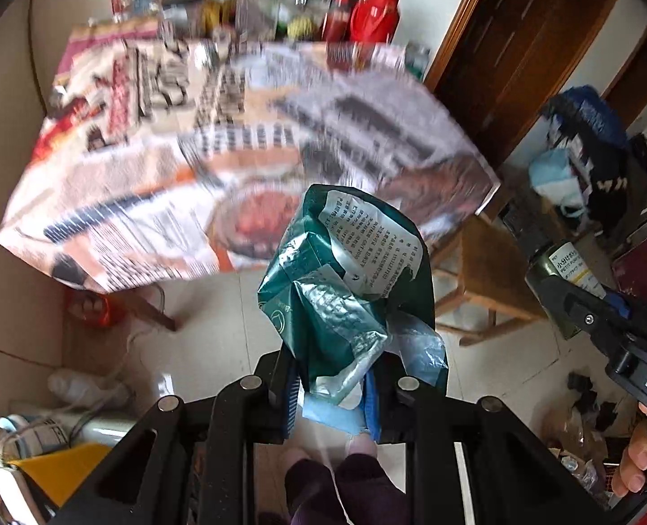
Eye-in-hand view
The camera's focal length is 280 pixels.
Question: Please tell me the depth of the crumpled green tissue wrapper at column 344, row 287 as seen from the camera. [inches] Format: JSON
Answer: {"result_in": 3.6}

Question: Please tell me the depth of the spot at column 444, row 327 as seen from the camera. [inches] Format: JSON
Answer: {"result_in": 34.6}

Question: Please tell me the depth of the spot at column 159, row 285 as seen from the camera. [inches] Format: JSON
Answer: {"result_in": 36.1}

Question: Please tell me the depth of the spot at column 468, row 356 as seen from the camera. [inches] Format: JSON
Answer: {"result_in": 39.8}

